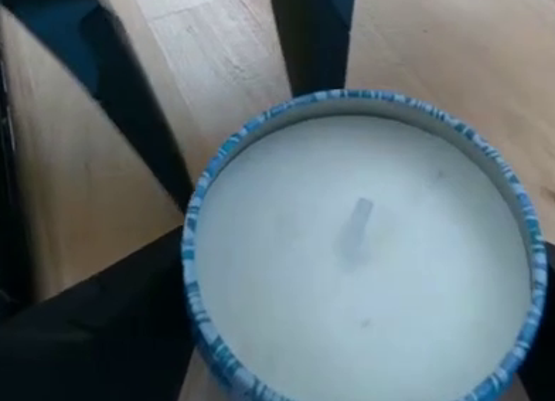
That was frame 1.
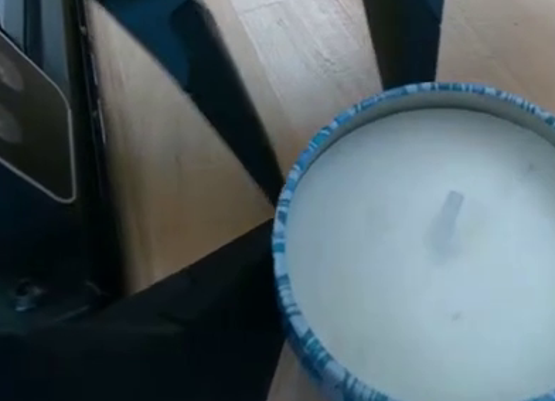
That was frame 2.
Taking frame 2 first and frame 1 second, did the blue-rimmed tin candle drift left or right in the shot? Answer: Left
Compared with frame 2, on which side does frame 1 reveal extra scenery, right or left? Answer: Right
